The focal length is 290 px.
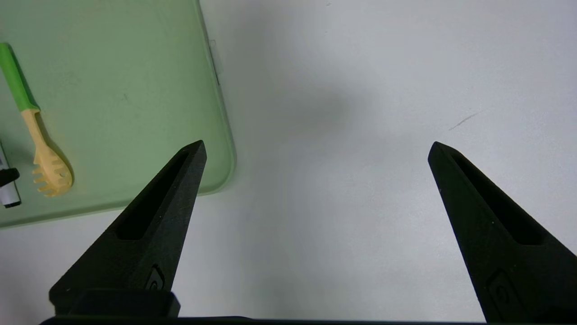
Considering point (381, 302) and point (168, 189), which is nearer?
point (168, 189)

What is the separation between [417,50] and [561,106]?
0.370 ft

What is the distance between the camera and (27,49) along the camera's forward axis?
318mm

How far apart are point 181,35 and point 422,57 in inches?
8.50

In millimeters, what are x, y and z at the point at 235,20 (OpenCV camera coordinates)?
(-50, -131, 264)

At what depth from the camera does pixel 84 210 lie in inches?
13.33

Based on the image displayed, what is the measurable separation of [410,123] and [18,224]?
1.550ft

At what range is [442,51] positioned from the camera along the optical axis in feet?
0.754

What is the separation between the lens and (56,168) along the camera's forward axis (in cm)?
32.2

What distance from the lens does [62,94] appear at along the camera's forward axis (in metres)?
0.317

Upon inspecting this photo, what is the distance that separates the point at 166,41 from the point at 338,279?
0.928ft

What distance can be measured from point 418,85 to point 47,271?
0.484 m

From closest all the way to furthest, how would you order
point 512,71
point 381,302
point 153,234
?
point 153,234 < point 512,71 < point 381,302

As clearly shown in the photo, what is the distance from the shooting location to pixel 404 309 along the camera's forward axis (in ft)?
0.887

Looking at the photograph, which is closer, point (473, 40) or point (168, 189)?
point (168, 189)

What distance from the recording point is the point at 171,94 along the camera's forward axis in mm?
288

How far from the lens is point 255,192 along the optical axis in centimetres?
28.7

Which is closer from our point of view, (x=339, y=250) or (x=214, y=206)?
(x=339, y=250)

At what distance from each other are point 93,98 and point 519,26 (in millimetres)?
392

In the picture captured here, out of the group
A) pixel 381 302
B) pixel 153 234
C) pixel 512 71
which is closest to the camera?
pixel 153 234

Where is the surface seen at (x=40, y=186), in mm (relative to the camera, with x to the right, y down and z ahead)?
(-300, 26, 346)

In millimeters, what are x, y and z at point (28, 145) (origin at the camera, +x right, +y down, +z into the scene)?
(-308, -22, 340)

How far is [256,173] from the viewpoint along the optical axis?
283mm
